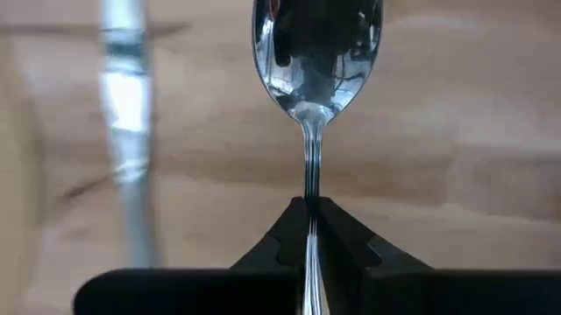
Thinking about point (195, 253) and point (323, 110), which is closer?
point (323, 110)

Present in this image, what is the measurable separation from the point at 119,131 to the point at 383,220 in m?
0.15

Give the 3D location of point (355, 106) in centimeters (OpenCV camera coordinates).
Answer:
(3.8, -2.8, 14.6)

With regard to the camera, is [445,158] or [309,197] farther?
[445,158]

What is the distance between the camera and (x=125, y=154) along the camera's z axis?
0.491 ft

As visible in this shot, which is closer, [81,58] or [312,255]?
[312,255]

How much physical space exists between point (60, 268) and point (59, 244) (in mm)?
15

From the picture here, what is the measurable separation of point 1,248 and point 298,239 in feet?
0.60

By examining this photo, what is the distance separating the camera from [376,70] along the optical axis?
0.471 ft

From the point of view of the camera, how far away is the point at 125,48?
141 mm

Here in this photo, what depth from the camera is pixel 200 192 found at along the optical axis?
154mm

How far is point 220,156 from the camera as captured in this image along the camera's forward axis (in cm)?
15.1

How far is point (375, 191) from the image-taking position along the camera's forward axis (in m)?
0.15

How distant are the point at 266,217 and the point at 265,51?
0.305 feet

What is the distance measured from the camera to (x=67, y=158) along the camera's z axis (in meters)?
0.15

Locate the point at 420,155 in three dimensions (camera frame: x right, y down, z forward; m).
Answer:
(0.074, -0.002, 0.151)

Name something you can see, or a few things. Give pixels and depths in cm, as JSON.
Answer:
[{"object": "spoon", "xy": [317, 52], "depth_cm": 9.1}]

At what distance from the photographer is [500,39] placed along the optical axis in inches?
5.53
